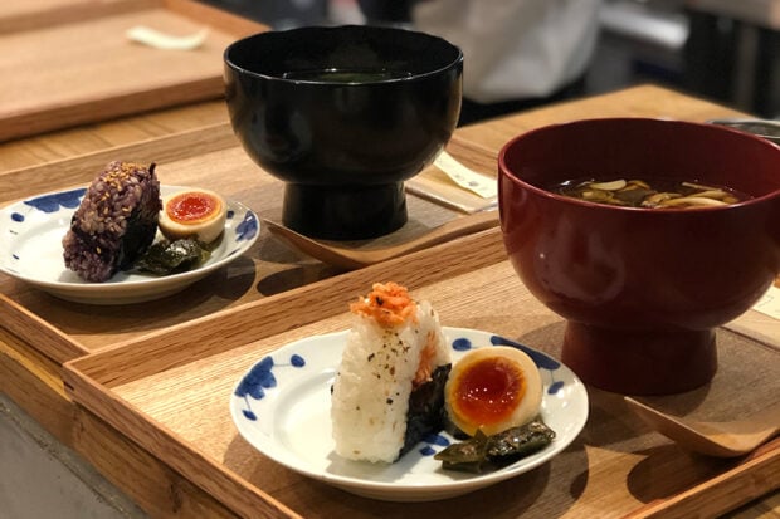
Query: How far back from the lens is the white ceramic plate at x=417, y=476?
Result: 77.5 cm
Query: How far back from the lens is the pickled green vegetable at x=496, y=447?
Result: 77.4 cm
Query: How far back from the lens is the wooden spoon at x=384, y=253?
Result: 99.9 cm
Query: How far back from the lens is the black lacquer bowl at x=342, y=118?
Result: 96.9 cm
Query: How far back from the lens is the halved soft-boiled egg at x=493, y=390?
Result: 81.2 cm
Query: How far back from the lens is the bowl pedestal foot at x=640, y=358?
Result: 84.7 cm
